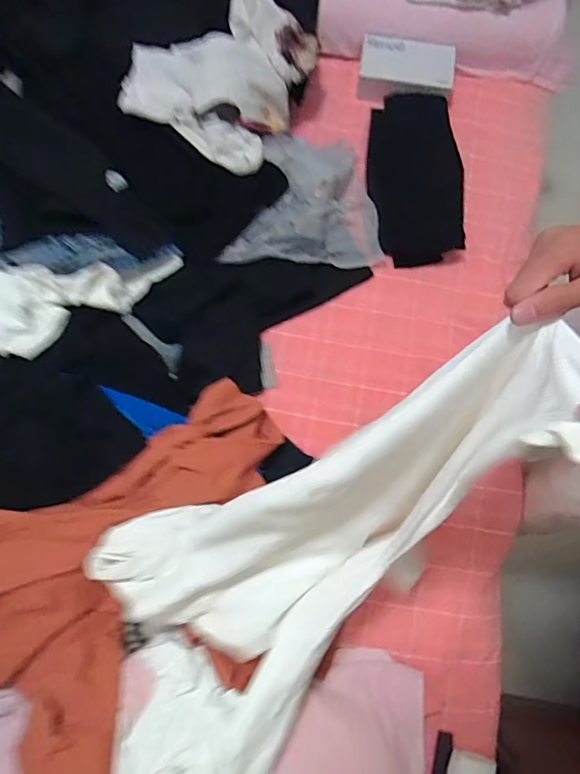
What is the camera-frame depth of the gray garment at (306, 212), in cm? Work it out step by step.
Edge pixels: (219, 258), (383, 258)
True size across the line of sight ≈ 30.3 cm
Size in the image = 383 - 219 = 164 px
Focal length ≈ 500 px
Distance = focal length * true size / size in the image = 500 * 30.3 / 164 = 92.4 cm
